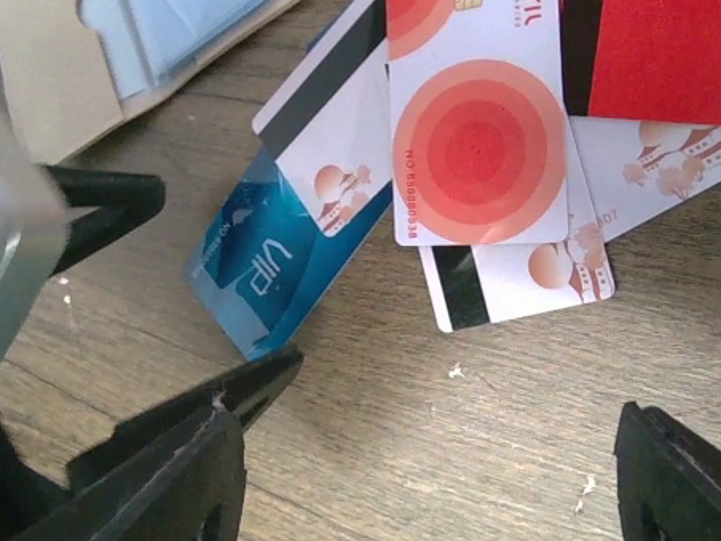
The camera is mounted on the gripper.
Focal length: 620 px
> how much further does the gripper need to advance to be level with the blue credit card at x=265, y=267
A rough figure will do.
12 centimetres or so.
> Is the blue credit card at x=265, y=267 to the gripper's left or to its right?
Left, judging by the image.
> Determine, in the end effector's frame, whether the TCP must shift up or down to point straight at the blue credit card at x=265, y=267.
The gripper should go down.
